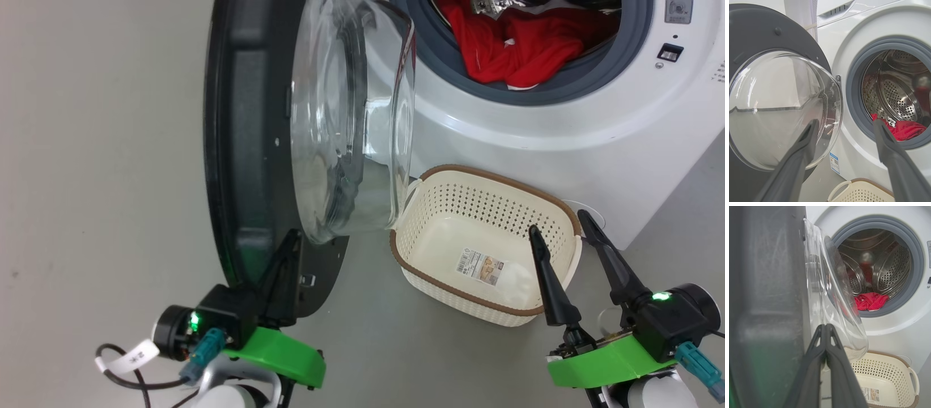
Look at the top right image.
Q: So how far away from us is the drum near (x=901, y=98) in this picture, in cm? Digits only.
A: 72.3
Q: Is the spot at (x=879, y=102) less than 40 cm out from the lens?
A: No
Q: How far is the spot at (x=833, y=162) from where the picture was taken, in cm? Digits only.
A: 68.8
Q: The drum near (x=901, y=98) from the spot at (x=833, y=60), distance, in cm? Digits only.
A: 44.8
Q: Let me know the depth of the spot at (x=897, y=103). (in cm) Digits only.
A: 74.5
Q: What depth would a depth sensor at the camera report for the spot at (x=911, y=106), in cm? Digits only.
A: 68.2
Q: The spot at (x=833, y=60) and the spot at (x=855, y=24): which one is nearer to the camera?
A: spot at (x=855, y=24)
